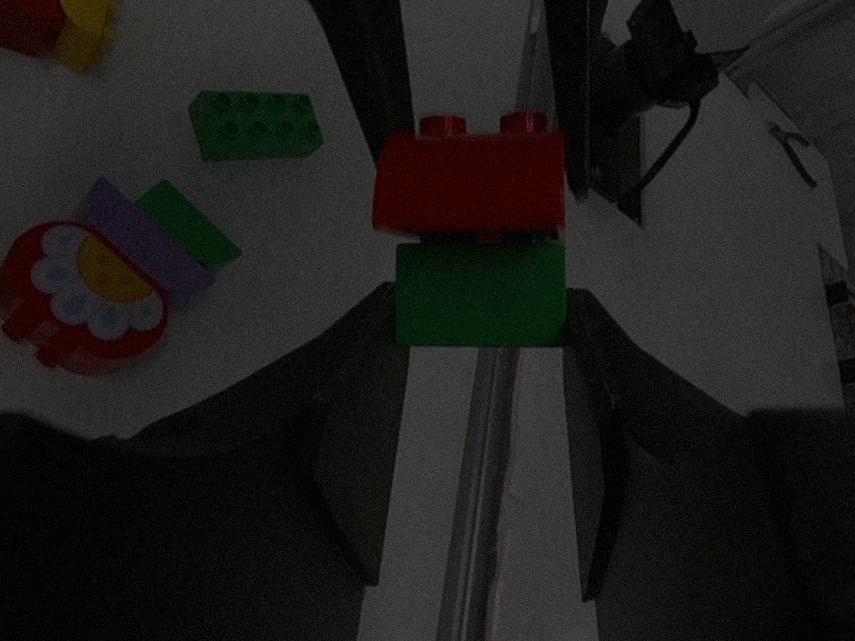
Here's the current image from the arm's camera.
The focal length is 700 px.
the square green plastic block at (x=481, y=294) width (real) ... 1.8 centimeters
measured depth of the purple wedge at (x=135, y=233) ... 28.9 centimeters
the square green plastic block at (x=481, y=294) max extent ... 3.1 centimeters
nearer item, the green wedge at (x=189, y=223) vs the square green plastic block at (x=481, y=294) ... The square green plastic block
